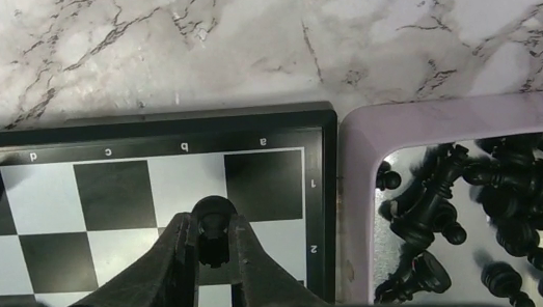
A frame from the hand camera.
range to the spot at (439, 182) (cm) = 20
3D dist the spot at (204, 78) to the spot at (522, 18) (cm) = 13
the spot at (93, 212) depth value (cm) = 19
